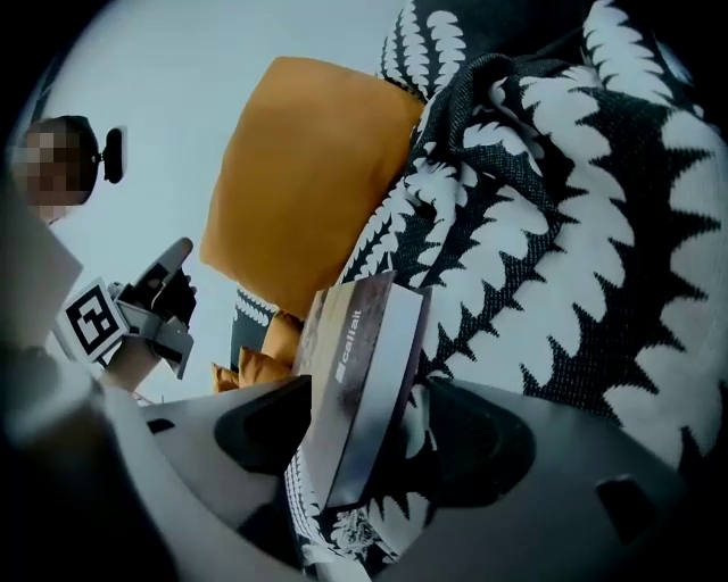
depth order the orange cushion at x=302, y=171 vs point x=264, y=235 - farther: Point x=264, y=235
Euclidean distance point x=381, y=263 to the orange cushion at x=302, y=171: 19 cm
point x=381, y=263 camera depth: 20 cm
